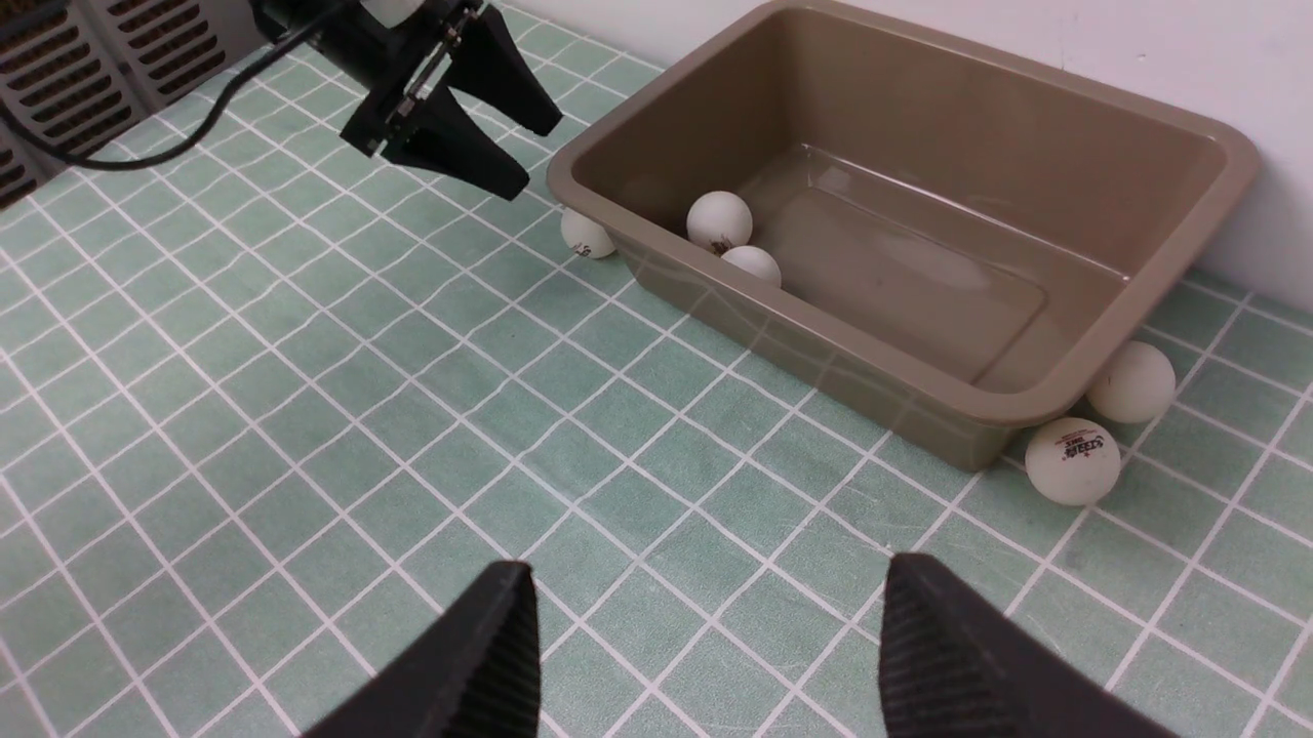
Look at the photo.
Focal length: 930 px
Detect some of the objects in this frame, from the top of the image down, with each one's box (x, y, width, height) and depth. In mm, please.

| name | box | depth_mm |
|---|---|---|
| brown plastic bin | [548, 0, 711, 469] | 564 |
| white ball | [687, 192, 66, 63] | 557 |
| white ball | [561, 208, 55, 51] | 583 |
| white ball | [722, 245, 60, 43] | 523 |
| white ball | [1086, 341, 91, 82] | 441 |
| white ball | [1025, 417, 96, 89] | 414 |

